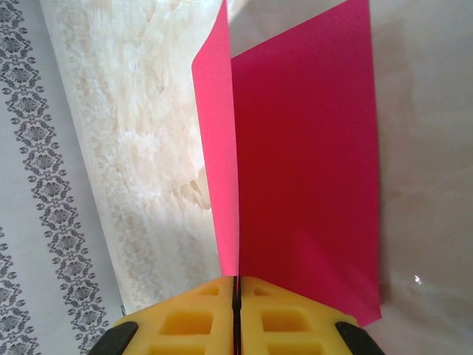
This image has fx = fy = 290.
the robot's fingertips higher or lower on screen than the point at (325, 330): higher
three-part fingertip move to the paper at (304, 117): right 2.3 centimeters, up 4.8 centimeters, forward 3.0 centimeters
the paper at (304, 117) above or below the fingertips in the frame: above
